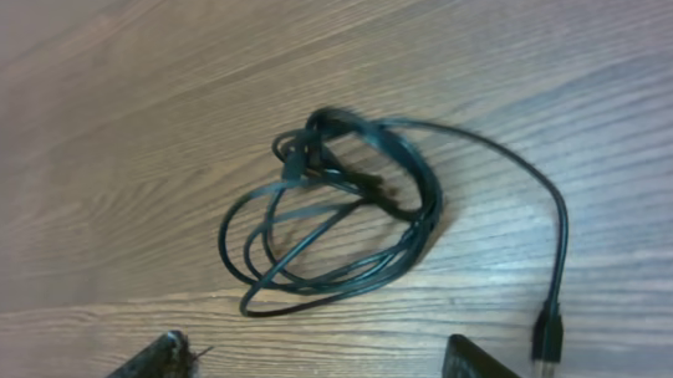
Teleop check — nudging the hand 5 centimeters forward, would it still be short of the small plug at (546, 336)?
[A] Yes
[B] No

A

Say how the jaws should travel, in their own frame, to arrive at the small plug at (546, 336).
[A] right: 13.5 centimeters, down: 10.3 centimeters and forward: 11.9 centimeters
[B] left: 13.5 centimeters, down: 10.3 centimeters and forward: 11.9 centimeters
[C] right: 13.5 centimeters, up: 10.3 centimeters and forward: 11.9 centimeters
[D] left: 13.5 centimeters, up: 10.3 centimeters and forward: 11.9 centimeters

A

